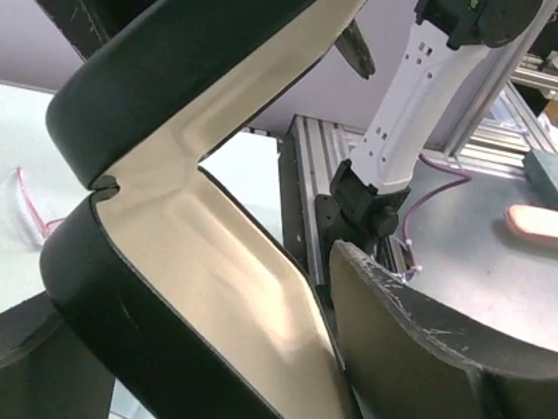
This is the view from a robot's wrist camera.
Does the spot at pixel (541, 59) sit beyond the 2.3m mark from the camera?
Nope.
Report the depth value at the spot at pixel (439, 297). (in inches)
28.6in.
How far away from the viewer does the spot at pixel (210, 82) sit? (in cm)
7.7cm.
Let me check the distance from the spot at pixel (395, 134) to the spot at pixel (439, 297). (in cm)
27.0cm.
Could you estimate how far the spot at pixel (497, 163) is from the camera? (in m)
1.032m.
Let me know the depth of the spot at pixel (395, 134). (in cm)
56.7cm.
